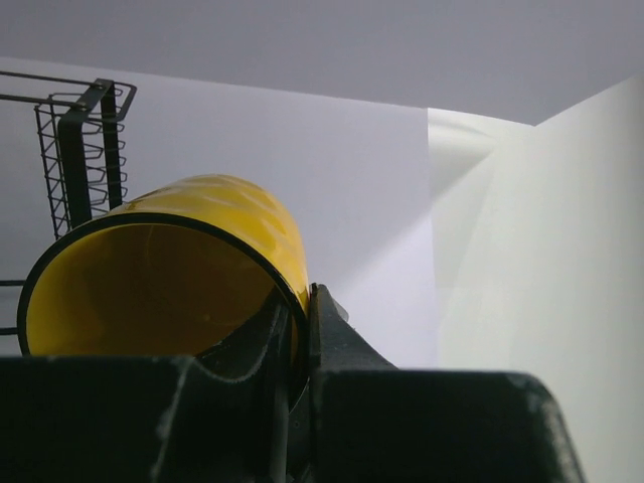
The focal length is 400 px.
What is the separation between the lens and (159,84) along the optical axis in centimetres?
72.9

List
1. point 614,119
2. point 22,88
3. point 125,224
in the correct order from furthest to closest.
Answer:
point 614,119, point 22,88, point 125,224

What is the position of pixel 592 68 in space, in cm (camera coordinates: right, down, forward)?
(52.9, -34.1, 75.8)

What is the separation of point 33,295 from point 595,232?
1.385 metres

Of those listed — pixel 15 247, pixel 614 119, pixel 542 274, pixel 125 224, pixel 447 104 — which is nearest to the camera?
pixel 125 224

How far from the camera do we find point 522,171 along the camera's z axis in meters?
1.097

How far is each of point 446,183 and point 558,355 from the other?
57.1 cm

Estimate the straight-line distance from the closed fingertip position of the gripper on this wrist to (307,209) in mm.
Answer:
650

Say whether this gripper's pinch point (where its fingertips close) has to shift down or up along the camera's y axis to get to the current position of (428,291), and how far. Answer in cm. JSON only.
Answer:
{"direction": "down", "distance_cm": 8.6}

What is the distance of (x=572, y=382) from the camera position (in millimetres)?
1074

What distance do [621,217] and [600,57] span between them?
0.694m

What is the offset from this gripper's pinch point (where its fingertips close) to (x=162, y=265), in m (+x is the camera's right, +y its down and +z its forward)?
(-0.064, -0.008, 0.025)

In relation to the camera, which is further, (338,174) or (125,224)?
(338,174)

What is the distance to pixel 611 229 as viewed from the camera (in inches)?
46.79

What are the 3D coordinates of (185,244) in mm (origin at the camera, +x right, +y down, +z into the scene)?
(-60, 0, 175)

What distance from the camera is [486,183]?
105.4 centimetres

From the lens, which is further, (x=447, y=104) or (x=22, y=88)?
(x=447, y=104)

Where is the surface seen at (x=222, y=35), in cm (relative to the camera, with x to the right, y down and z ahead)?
(-15.9, -34.0, 63.7)

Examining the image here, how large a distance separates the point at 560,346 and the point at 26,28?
135.5cm

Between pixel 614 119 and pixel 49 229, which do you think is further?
pixel 614 119

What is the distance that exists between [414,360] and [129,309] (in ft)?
2.479

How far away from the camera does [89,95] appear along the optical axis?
398mm

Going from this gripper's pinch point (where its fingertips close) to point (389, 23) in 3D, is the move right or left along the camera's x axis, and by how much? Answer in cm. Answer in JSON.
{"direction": "right", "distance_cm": 11.5}

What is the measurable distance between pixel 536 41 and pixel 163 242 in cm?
74.7

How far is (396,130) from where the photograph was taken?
2.936ft

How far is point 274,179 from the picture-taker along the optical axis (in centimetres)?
77.9

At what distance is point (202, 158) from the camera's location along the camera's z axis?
73.6cm
